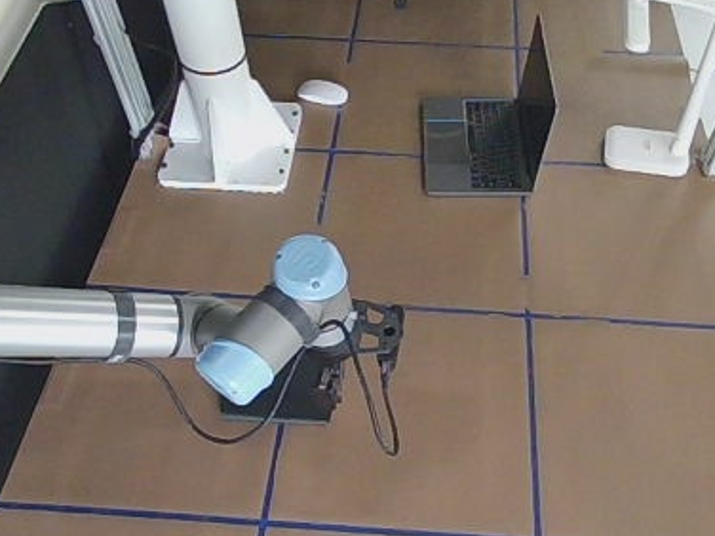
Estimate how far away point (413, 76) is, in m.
1.631
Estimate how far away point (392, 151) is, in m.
1.483
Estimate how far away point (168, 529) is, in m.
1.018
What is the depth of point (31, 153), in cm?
122.3
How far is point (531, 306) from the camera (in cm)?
125.3
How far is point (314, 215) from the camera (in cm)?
137.5
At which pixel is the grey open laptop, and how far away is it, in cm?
(483, 147), 147.4 cm
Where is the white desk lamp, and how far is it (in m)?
(636, 149), 1.454 m
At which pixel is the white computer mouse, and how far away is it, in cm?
(324, 92), 156.1 cm
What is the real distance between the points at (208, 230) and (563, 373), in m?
0.718
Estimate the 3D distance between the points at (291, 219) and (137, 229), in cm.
29.5
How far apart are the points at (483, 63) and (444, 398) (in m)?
0.910
